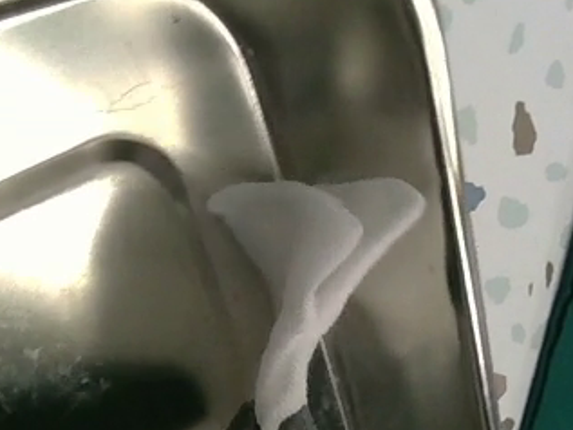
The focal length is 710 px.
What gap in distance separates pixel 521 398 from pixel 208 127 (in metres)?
0.173

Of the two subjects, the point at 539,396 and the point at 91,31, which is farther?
the point at 539,396

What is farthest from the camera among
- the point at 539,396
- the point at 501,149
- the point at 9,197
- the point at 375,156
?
the point at 539,396

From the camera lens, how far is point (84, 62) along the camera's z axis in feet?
0.418

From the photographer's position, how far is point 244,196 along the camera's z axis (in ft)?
0.484

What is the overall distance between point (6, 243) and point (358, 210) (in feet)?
0.211

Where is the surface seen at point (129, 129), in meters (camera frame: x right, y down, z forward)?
(-0.029, -0.016, 0.134)

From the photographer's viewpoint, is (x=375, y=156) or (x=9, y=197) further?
(x=375, y=156)

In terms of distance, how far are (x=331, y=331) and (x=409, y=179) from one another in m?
0.054

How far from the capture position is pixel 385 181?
14.0 cm

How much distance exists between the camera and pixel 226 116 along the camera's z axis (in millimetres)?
150

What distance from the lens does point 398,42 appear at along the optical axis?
124mm

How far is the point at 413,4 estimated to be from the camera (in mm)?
120

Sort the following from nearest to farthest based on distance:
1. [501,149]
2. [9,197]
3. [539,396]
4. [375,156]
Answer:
1. [9,197]
2. [375,156]
3. [501,149]
4. [539,396]

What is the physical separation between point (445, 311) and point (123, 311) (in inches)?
2.58

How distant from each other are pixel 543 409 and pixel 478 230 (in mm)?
91

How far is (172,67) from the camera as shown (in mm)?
140

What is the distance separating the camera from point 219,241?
150 mm

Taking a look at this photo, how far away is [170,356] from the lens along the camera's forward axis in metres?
0.144

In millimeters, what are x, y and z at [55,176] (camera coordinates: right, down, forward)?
(-40, -6, 125)

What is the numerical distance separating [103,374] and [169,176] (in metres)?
0.040

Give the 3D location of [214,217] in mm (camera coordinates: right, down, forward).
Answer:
(-15, 1, 149)

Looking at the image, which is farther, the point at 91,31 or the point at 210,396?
the point at 210,396
